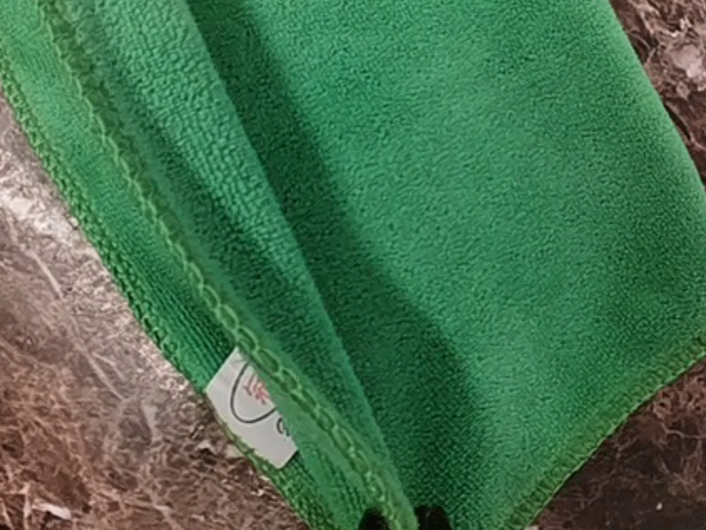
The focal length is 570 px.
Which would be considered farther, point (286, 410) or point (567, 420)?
point (567, 420)

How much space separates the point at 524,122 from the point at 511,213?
2.2 cm

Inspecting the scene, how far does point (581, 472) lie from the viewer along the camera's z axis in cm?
15.0

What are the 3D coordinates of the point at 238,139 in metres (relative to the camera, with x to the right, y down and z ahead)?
(-0.022, -0.024, 0.108)

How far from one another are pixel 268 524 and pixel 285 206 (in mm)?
83

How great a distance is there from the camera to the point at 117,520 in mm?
136

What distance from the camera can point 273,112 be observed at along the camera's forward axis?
121 mm

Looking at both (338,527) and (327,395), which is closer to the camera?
(327,395)

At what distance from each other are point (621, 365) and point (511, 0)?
9.7cm

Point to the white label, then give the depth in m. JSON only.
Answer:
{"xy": [250, 410], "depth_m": 0.123}

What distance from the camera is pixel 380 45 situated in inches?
4.86

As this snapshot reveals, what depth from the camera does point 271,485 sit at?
0.458 ft

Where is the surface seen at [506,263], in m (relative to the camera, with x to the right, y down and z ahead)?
(0.036, 0.000, 0.131)

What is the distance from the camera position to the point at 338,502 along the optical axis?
0.127 metres

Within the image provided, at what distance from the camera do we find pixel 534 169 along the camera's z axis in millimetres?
130

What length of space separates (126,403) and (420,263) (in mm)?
80

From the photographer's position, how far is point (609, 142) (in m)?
0.130
